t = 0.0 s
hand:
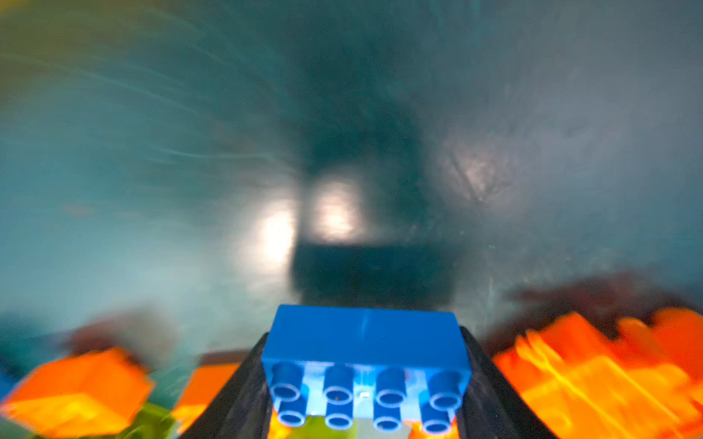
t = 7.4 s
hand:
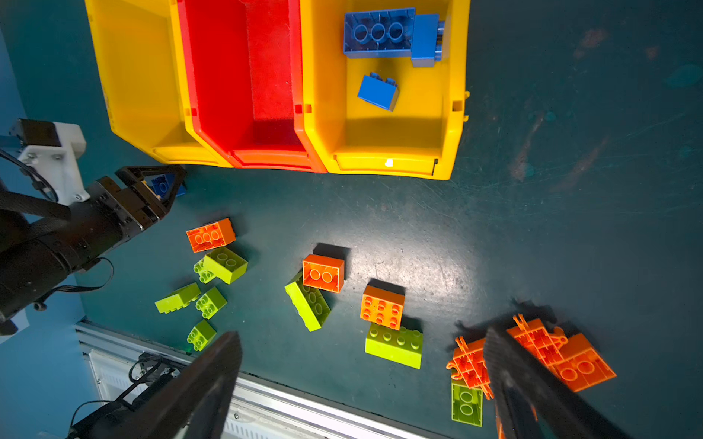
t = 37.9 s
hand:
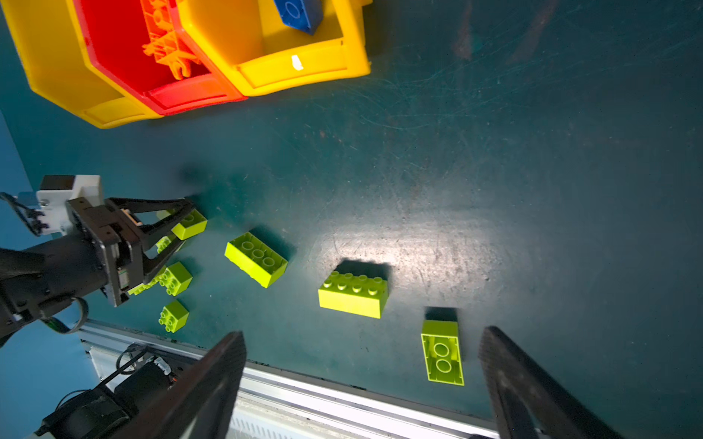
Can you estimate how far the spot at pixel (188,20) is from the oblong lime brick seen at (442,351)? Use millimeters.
318mm
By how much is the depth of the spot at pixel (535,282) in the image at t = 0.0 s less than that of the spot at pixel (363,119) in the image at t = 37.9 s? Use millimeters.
122mm
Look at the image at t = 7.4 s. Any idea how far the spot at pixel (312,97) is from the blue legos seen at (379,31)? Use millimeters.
91mm
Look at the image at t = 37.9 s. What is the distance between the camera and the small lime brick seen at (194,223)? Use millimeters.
325mm
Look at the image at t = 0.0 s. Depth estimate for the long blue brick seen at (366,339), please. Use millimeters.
78mm
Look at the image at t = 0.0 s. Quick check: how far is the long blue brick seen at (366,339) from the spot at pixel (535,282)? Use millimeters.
72mm
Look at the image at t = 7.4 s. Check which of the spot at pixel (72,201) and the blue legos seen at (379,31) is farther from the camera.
The spot at pixel (72,201)
